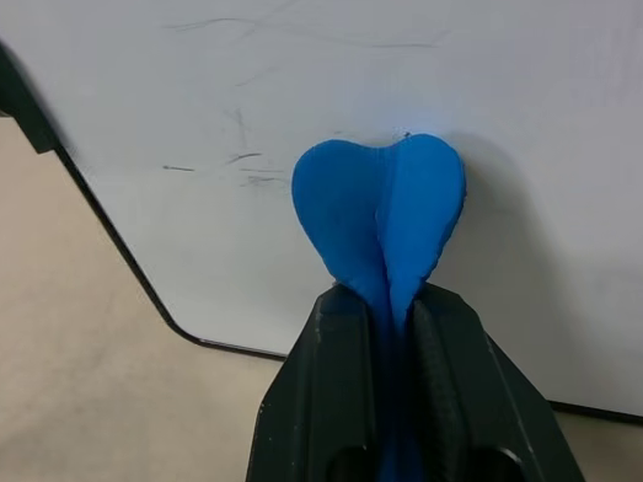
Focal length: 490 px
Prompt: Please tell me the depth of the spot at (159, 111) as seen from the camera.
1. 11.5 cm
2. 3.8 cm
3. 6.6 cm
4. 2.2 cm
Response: 1. 11.5 cm

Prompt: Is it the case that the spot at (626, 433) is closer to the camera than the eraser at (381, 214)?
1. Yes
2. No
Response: 2. No

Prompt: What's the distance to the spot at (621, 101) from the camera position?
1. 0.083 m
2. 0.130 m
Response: 1. 0.083 m

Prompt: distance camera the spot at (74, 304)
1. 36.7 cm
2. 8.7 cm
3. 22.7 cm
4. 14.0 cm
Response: 3. 22.7 cm

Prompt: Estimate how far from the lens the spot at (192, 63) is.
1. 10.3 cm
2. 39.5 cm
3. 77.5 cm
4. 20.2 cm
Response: 1. 10.3 cm

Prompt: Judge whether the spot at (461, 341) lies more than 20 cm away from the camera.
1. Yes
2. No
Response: 2. No

